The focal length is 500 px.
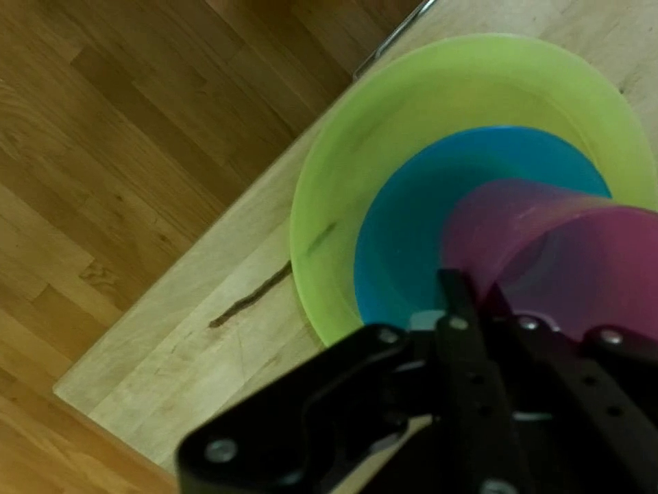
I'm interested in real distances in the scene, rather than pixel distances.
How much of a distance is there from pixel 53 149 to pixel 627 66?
3.711 feet

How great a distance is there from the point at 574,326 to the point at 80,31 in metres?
1.15

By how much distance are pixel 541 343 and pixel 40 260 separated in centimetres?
124.8

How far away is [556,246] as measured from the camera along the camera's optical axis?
19.4 cm

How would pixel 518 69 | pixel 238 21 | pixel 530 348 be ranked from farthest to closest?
1. pixel 238 21
2. pixel 518 69
3. pixel 530 348

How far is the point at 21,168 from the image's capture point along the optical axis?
111.0 centimetres

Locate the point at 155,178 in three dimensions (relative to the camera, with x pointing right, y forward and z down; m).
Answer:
(-0.375, 1.128, -0.150)

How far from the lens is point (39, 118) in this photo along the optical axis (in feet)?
3.57

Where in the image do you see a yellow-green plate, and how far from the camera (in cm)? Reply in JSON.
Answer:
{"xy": [332, 179], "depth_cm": 24.4}

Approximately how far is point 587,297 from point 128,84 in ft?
3.58

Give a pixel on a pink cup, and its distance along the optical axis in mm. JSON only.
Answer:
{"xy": [619, 267], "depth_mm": 169}

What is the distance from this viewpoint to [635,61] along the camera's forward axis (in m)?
0.24

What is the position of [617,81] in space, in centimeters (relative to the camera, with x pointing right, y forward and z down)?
(14.6, 24.4, -8.4)

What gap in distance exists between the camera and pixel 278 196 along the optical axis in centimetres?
24.7

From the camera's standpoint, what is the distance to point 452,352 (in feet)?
0.35

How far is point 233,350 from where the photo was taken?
0.27 m

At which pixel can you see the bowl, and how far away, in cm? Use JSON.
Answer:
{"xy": [400, 219], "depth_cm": 20.9}

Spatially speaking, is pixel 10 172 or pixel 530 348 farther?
pixel 10 172

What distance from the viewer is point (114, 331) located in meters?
0.26

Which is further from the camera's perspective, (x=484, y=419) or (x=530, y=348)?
(x=530, y=348)
